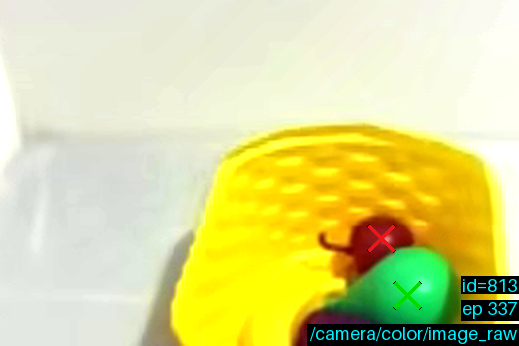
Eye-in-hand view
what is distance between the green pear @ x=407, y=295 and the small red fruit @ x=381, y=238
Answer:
A string stretched from the green pear @ x=407, y=295 to the small red fruit @ x=381, y=238 would measure 3 in.
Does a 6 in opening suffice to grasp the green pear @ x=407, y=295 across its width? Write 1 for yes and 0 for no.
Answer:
1
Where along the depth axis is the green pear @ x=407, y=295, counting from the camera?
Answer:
From where the picture was taken, the green pear @ x=407, y=295 is about 19 in away.
